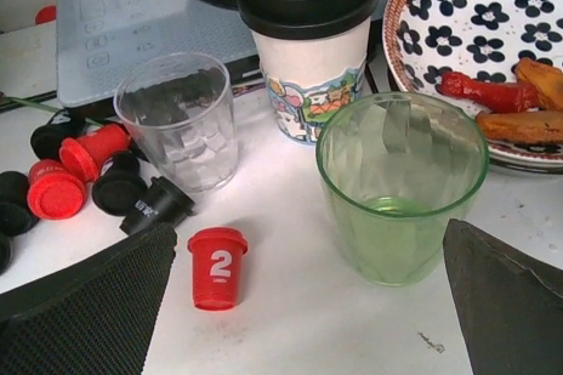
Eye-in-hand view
Determine the axial distance between the fingertips and the upright red capsule at pixel 216,267.
A: 100mm B: 54mm C: 16mm D: 30mm

B

In this image, is the lidded paper cup at pixel 308,37 less than 70mm from the tips of the fingers?
A: No B: Yes

A

What is the forward (approach-axis) distance from the jaw tips to the flowered plate at pixel 451,6?
A: 123mm B: 261mm

B

left or right to line up w/ the flowered plate at pixel 451,6?
A: right B: left

A

In this wrist-cam shot, is the upright red capsule at pixel 216,267 on the left or the right side of the fingers?
A: right B: left

B

